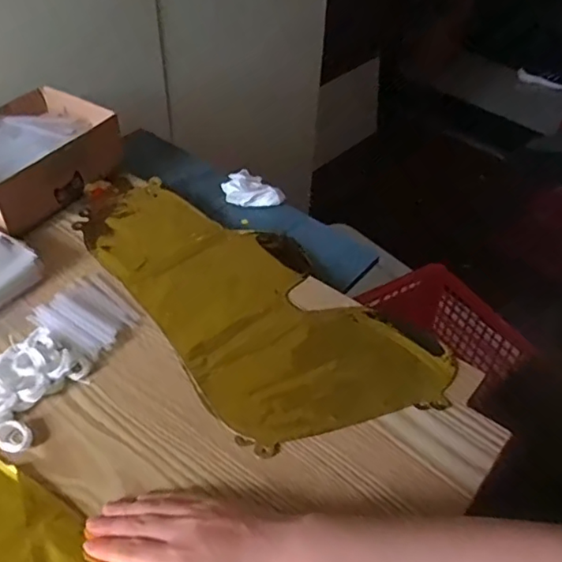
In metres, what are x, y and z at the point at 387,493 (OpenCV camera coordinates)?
(0.082, 0.163, 0.456)

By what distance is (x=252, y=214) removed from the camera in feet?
2.36

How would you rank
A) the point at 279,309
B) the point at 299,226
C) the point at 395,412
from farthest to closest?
the point at 299,226 → the point at 279,309 → the point at 395,412

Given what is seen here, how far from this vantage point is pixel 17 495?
441 millimetres

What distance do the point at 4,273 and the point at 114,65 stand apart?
1.877 ft

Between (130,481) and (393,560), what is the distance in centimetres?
20.6

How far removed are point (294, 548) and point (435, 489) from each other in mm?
137

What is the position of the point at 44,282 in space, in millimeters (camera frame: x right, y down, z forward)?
(-241, 1, 604)

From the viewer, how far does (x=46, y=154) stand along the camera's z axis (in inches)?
25.86

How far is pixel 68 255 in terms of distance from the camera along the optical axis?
24.89 inches

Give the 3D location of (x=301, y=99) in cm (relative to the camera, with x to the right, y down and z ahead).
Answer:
(5.3, -47.5, 155.7)

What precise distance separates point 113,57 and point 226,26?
53.0cm

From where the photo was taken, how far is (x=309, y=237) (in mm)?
729

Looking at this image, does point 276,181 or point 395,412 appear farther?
point 276,181

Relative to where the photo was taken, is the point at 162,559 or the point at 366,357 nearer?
the point at 162,559

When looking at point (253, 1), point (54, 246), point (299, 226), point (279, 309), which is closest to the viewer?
point (279, 309)

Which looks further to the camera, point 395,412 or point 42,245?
point 42,245

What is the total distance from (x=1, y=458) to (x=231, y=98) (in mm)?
1291

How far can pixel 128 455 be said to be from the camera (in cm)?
47.2

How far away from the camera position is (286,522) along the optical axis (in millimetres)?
391

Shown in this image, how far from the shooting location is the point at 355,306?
582 millimetres

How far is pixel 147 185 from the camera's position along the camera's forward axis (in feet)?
2.40

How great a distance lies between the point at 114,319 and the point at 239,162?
47.06 inches
